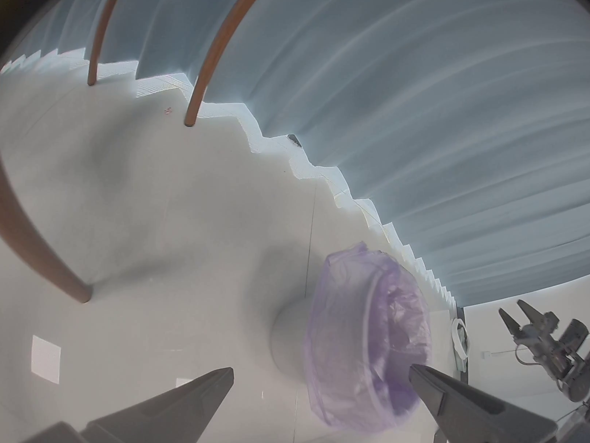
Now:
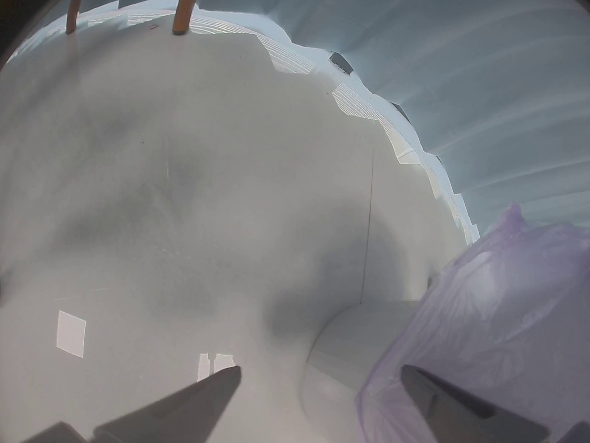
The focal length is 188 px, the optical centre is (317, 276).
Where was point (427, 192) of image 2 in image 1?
[357, 227]
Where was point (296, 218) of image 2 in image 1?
[267, 256]
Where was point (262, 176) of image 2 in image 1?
[250, 236]
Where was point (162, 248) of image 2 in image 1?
[209, 271]
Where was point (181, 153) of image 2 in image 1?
[211, 225]
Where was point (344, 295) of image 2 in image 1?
[293, 294]
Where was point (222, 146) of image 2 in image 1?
[230, 220]
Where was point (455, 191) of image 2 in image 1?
[384, 222]
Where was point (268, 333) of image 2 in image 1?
[256, 310]
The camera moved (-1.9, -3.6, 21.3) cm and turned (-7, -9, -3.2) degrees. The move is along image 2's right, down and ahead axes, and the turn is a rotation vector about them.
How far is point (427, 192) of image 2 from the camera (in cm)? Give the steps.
Match in image 1: (357, 227)
Lens distortion: too large to triangulate
Depth by eye ~ 43.7 cm
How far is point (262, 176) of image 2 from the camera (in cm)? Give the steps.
Match in image 1: (250, 236)
Lens distortion: too large to triangulate
Depth by eye ~ 18.1 cm
